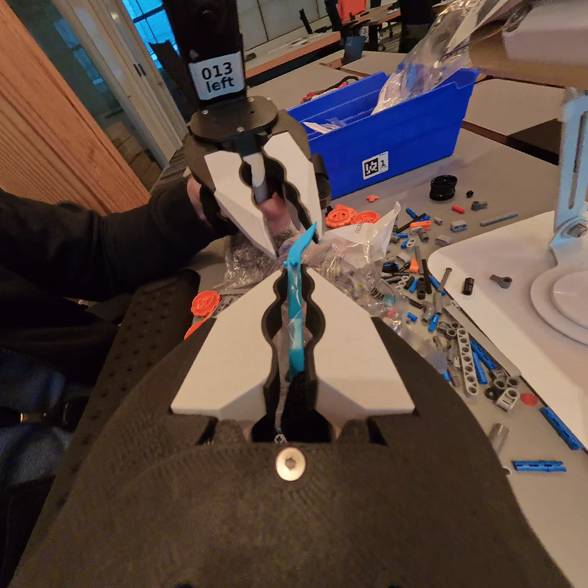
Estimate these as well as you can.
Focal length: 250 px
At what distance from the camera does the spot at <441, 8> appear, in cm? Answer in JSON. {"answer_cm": 190.7}
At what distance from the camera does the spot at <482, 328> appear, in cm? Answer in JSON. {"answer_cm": 20.5}
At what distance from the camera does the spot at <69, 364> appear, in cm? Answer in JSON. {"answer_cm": 27.0}
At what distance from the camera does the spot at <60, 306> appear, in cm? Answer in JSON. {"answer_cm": 31.7}
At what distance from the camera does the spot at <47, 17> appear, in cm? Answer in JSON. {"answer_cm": 290.2}
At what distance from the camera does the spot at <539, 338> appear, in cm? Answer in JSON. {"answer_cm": 18.8}
